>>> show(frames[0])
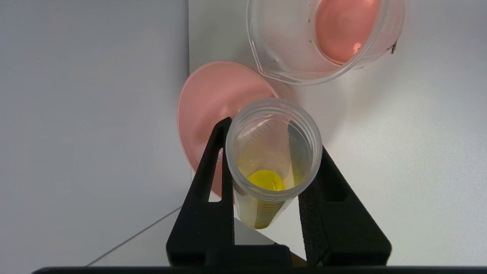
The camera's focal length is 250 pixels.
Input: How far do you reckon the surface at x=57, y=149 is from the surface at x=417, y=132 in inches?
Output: Roughly 13.5 in.
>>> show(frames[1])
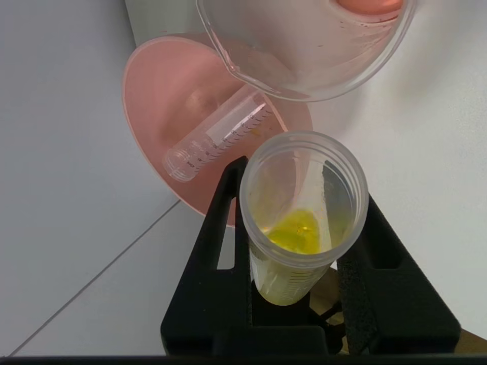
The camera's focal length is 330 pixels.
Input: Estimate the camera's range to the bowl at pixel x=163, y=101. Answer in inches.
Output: That's 10.5 in.
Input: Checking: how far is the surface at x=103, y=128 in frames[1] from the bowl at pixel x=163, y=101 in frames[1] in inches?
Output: Approximately 3.4 in.
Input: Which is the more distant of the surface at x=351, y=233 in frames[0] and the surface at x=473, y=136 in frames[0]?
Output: The surface at x=473, y=136 in frames[0], by depth.
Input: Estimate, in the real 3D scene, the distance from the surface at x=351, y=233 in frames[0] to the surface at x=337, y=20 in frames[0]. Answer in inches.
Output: Best guess: 8.1 in.
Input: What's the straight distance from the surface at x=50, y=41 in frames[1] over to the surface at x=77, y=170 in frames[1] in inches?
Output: Looks like 4.4 in.
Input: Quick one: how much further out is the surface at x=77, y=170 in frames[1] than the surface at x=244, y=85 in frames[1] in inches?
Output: The surface at x=77, y=170 in frames[1] sits 1.7 in further back.
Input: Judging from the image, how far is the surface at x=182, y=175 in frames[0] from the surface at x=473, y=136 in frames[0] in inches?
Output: About 14.1 in apart.
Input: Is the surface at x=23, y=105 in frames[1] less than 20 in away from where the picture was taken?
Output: Yep.
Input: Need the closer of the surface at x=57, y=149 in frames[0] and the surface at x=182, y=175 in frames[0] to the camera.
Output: The nearer one is the surface at x=57, y=149 in frames[0].
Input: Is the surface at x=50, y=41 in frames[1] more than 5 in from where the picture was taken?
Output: Yep.
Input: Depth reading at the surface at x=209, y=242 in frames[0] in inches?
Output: 2.6 in or so.
